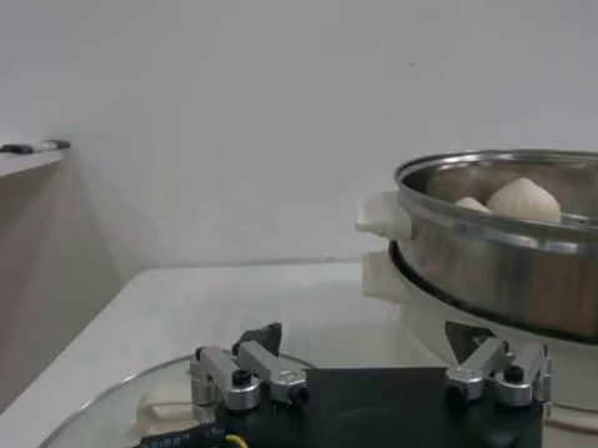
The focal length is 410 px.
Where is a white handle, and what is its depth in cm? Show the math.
Pixel: (382, 217)
Edge pixels: (357, 215), (408, 215)
Apparent span = 408 − 357 = 51 px
Real span ≈ 4.3 cm
Depth = focal length × real span / apparent span = 410 × 4.3 / 51 = 34.6 cm
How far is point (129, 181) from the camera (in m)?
0.670
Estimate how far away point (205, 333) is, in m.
0.522
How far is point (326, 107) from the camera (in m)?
0.643
